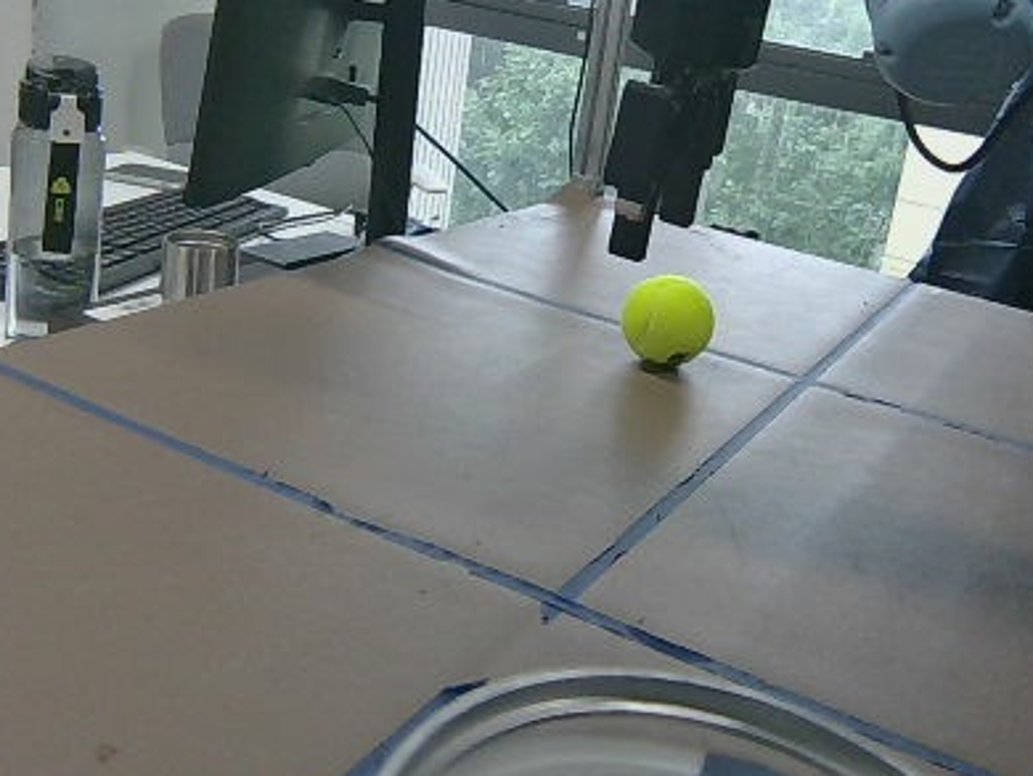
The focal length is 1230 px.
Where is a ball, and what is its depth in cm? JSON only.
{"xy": [666, 313], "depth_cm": 88.0}
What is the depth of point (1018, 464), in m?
0.830
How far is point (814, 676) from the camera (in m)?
0.543
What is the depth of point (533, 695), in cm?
49.8
